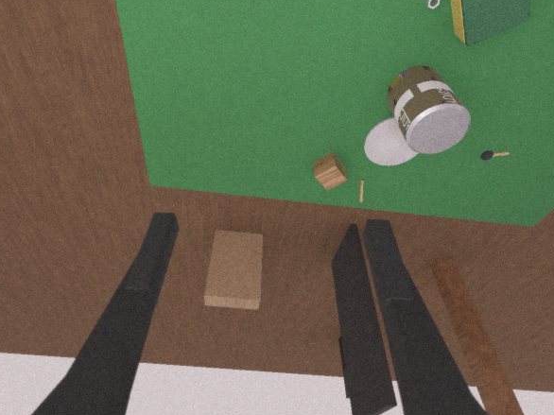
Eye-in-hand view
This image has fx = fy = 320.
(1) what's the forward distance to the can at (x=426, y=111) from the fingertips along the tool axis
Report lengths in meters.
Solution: 0.267 m
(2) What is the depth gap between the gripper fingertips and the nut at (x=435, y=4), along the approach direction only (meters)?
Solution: 0.367 m
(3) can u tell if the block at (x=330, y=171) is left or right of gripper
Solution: Right
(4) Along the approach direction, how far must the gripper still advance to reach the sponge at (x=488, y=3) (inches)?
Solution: 13.0 in
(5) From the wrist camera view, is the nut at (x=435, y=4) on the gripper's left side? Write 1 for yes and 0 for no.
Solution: 0
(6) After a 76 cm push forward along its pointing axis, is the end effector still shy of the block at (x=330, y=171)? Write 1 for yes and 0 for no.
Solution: 0
